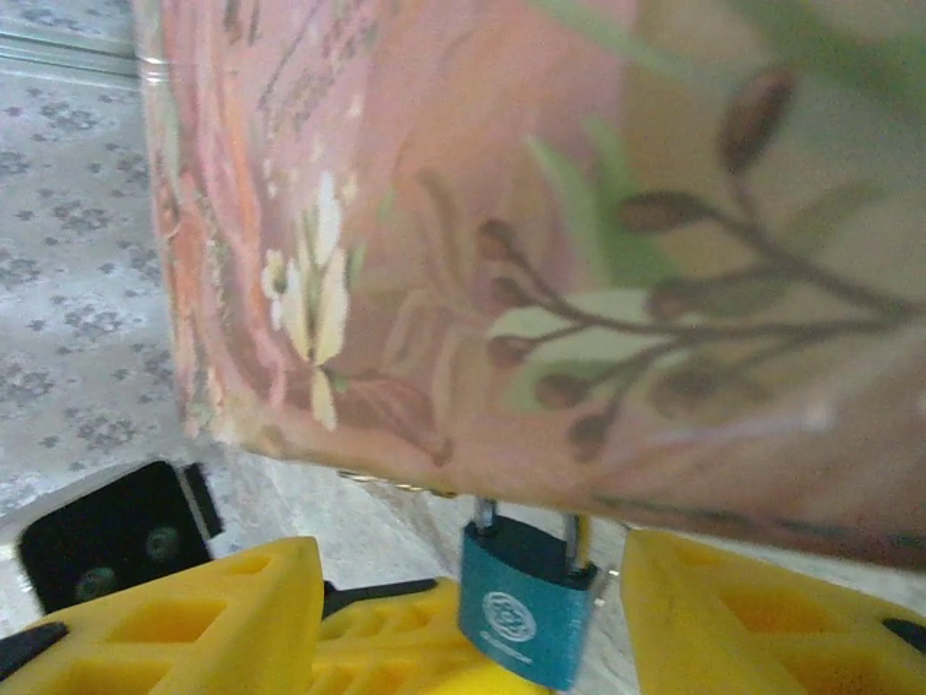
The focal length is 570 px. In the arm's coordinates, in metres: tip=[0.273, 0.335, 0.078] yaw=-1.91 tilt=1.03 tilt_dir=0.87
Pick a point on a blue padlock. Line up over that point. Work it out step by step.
Blue padlock: pixel (525, 579)
Spot straight below the gripper: (498, 552)
Gap right in the image ≈ 0.006 m
Gap up in the image ≈ -0.002 m
Image right, in the arm's axes = (cos(yaw), sin(yaw)) = (cos(-1.91), sin(-1.91)) = (-0.333, -0.943)
Image up, in the arm's axes = (-sin(yaw), cos(yaw)) = (0.943, -0.333)
Move = gap right × image right + gap up × image up = 0.006 × (-0.333, -0.943) + (-0.002) × (0.943, -0.333) = (-0.004, -0.005) m
Goal = tip + move = (0.273, 0.335) + (-0.004, -0.005) = (0.269, 0.330) m
Length of the move = √((-0.004)² + (-0.005)²) = 0.006 m
Lined up already (within 0.02 m)? 0.006 < 0.02, so yes
